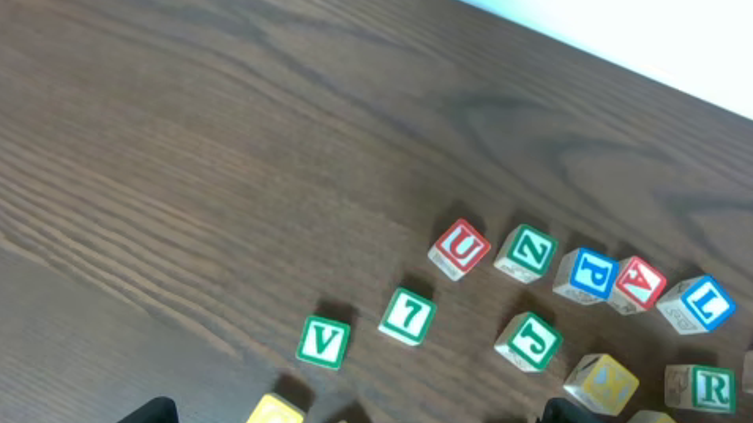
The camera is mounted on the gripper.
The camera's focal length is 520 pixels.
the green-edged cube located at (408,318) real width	0.03 metres
